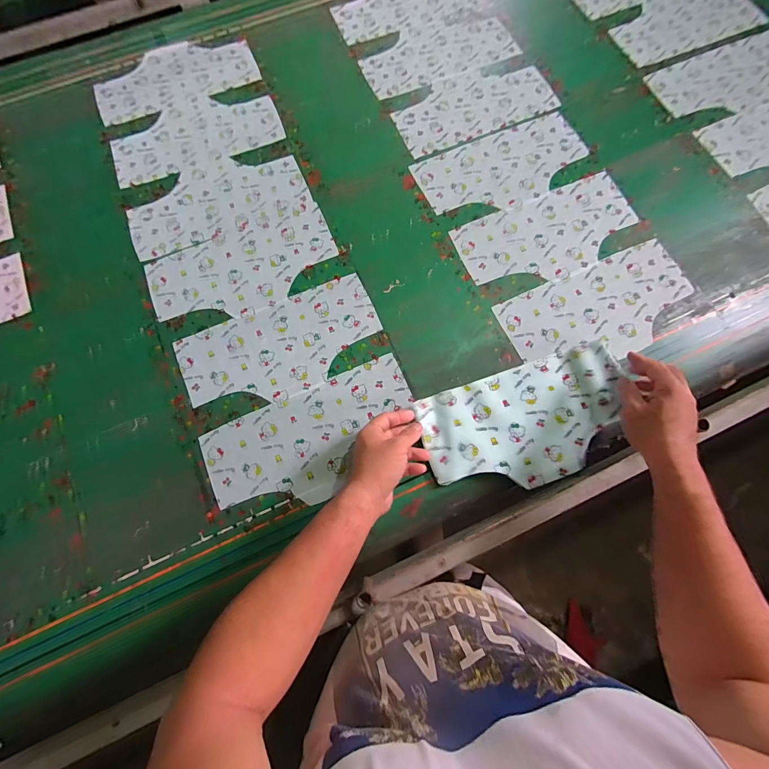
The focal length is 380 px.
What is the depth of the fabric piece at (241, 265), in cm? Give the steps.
Opposite edges: (152, 302), (335, 241)
Real span ≈ 33.5 cm
Span in pixels = √((335 − 152)² + (302 − 241)²) = 193 px
Depth = focal length × real span ÷ span in pixels = 380 × 33.5 ÷ 193 = 66.0 cm
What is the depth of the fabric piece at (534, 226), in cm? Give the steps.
Opposite edges: (466, 268), (629, 206)
Real span ≈ 31.2 cm
Span in pixels = √((629 − 466)² + (268 − 206)²) = 174 px
Depth = focal length × real span ÷ span in pixels = 380 × 31.2 ÷ 174 = 68.1 cm
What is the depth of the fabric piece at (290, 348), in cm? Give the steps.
Opposite edges: (186, 387), (376, 313)
Real span ≈ 33.3 cm
Span in pixels = √((376 − 186)² + (387 − 313)²) = 204 px
Depth = focal length × real span ÷ span in pixels = 380 × 33.3 ÷ 204 = 62.0 cm
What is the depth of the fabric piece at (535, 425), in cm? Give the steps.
Opposite edges: (424, 447), (633, 377)
Real span ≈ 33.2 cm
Span in pixels = √((633 − 424)² + (447 − 377)²) = 220 px
Depth = focal length × real span ÷ span in pixels = 380 × 33.2 ÷ 220 = 57.3 cm
